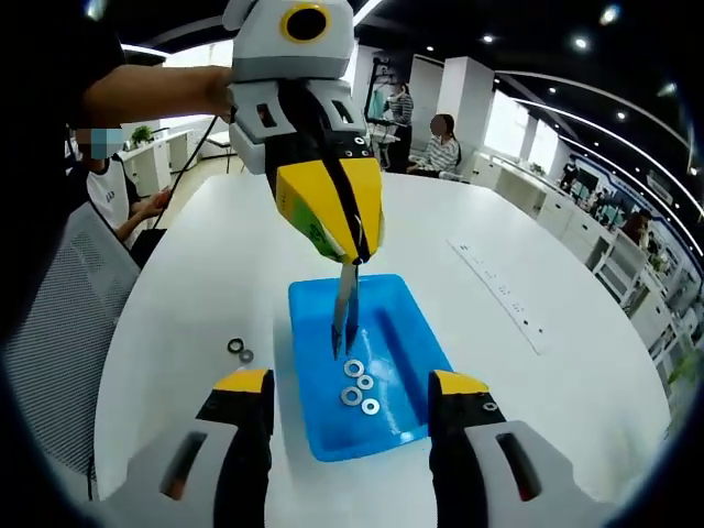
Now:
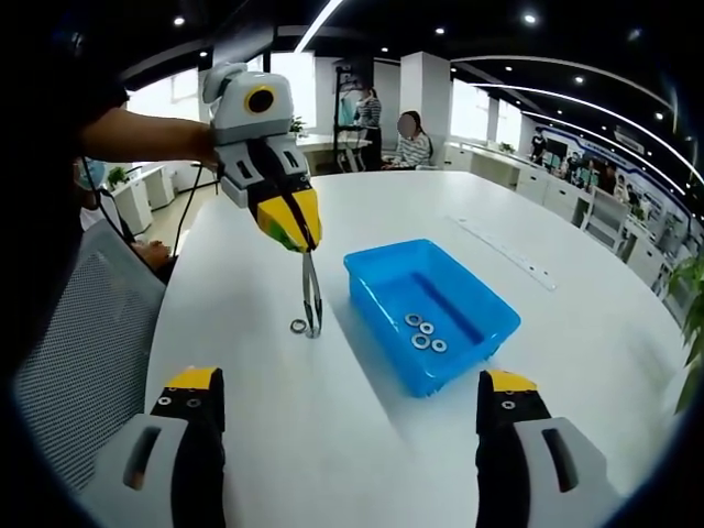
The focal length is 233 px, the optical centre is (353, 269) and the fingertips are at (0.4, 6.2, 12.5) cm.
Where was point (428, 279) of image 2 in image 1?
[391, 321]
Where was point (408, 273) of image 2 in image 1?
[372, 310]
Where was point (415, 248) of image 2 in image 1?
[382, 283]
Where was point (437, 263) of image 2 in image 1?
[401, 306]
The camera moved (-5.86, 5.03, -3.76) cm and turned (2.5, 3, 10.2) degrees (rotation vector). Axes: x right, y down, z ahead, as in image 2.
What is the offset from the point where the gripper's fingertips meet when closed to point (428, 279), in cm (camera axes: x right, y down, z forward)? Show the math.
Same point in image 1: (391, 321)
Lens distortion: small
Without the rotation = (391, 321) rotated by (-2.5, -3, -10.2) degrees = (388, 325)
Parallax in y = 325 − 279 = 46 px
Pixels from centre = 325 − 269 = 56 px
Depth = (focal length × move down − pixels from centre × move ahead) ÷ parallax = (233 × 5.03 − 56 × (-3.76)) ÷ 46 = (1171.99 − (-210.56)) ÷ 46 = 1382.55 ÷ 46 = 30.1 cm
Right of the camera ≈ 10.1 cm
Down from the camera ≈ 1.5 cm
From the fingertips = (right, down, depth) − fingertips = (10.1, 1.5, 30.1) − (0.4, 6.2, 12.5) = (9.7, -4.7, 17.6) cm
Between the fingers? no
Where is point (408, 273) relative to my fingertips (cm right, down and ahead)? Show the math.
Same point in image 1: (372, 310)
Lens distortion: small
Without the rotation = (372, 310) rotated by (-2.5, -3, -10.2) degrees = (368, 317)
Parallax in y = 317 − 273 = 44 px
Pixels from centre = 317 − 269 = 48 px
Depth = (focal length × move down − pixels from centre × move ahead) ÷ parallax = (233 × 5.03 − 48 × (-3.76)) ÷ 44 = (1171.99 − (-180.48)) ÷ 44 = 1352.47 ÷ 44 = 30.7 cm
Right of the camera ≈ 7.4 cm
Down from the camera ≈ 0.6 cm
From the fingertips = (right, down, depth) − fingertips = (7.4, 0.6, 30.7) − (0.4, 6.2, 12.5) = (7.0, -5.6, 18.2) cm
Between the fingers? no
